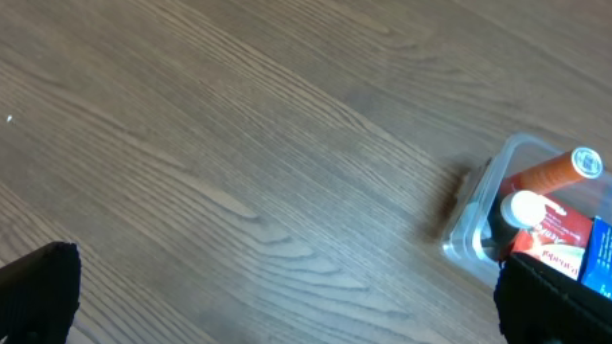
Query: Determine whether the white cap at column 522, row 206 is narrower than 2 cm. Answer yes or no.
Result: no
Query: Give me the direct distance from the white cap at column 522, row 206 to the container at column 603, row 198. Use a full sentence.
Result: The segment joining the white cap at column 522, row 206 and the container at column 603, row 198 has a length of 12.1 cm.
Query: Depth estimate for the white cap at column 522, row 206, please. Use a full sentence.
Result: The range from the camera to the white cap at column 522, row 206 is 37.2 cm.
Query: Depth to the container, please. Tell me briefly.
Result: The container lies at roughly 42.5 cm from the camera.
